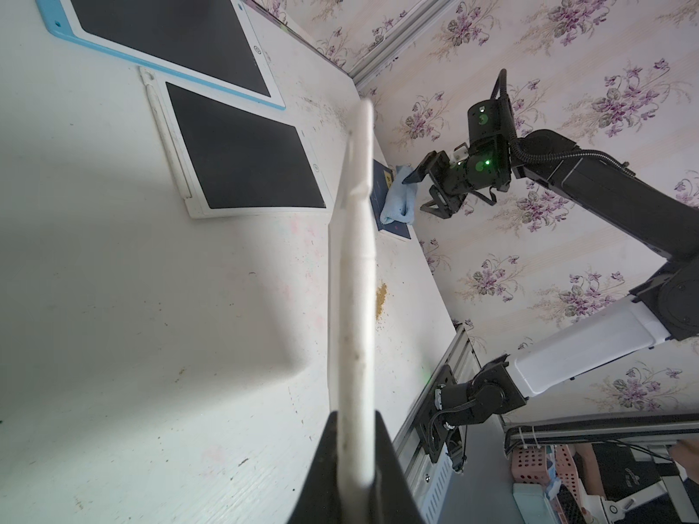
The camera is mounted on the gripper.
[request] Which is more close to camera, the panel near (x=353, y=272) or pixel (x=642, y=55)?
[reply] The panel near (x=353, y=272)
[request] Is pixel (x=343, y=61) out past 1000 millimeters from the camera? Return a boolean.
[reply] False
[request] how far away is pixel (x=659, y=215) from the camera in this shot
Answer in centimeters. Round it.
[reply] 35 centimeters
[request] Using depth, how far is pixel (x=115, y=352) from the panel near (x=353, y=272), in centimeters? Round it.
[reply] 22 centimeters
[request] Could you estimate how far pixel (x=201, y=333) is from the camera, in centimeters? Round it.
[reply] 26 centimeters
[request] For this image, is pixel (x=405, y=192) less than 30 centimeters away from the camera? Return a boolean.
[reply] False
